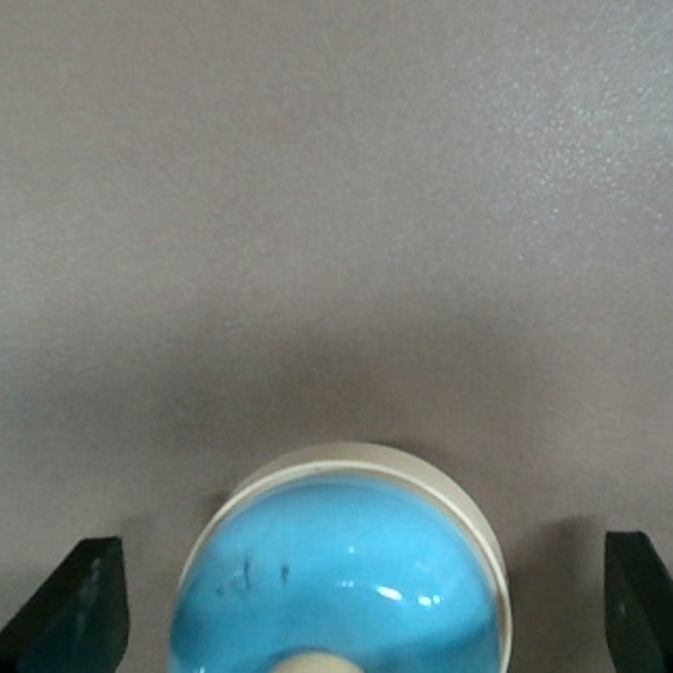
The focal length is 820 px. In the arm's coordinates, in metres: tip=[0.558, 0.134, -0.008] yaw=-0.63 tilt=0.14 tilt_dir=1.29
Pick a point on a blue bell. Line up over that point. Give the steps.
Blue bell: pixel (341, 629)
Where the gripper would land: (365, 549)
Gap right in the image ≈ 0.000 m
Gap up in the image ≈ 0.000 m
Image right, in the arm's axes = (cos(yaw), sin(yaw)) = (cos(-0.63), sin(-0.63)) = (0.808, -0.589)
Image up, in the arm's axes = (-sin(yaw), cos(yaw)) = (0.589, 0.808)
Move = gap right × image right + gap up × image up = 0.000 × (0.808, -0.589) + 0.000 × (0.589, 0.808) = (0.000, 0.000) m
New position = tip + move = (0.558, 0.134) + (0.000, 0.000) = (0.558, 0.134) m
Distance to move = √(0.000² + 0.000²) = 0.000 m
Lined up to begin with (within 0.02 m)? 0.000 < 0.02, so yes
